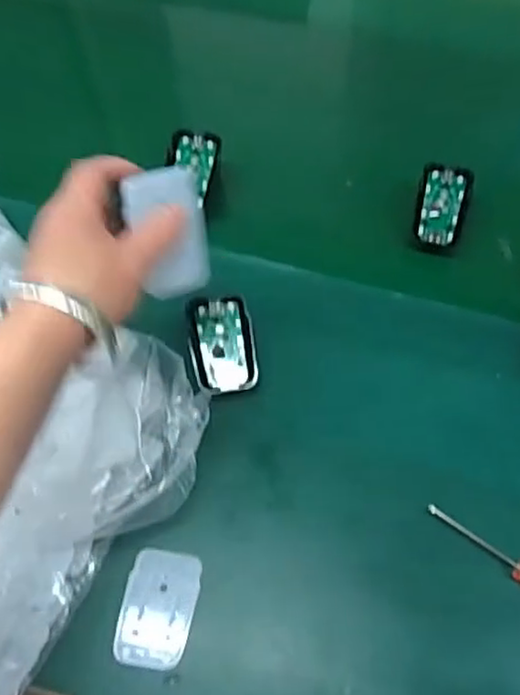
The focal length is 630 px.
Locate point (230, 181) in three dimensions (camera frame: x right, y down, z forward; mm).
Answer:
(-50, -320, 1328)

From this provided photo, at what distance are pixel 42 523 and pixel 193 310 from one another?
0.18 m

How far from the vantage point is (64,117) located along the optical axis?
3.876 feet

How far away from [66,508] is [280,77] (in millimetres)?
1040

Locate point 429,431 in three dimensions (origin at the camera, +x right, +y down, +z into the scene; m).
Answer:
(0.131, 0.067, 0.469)

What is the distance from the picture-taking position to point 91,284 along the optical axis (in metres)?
0.33

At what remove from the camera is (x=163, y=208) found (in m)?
0.38

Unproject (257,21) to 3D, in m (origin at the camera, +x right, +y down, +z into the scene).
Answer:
(0.006, -0.558, 1.188)

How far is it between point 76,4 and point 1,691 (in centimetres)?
101.0

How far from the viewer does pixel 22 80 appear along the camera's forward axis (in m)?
1.17

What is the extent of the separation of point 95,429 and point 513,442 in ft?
0.99

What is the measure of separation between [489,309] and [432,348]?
84 mm

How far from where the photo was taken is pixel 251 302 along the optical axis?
47.7cm

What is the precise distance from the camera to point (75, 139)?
119.2cm

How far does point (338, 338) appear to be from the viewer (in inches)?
19.39

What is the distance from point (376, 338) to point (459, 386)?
7.5 centimetres

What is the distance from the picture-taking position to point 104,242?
1.162 ft

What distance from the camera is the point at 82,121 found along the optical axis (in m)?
1.18
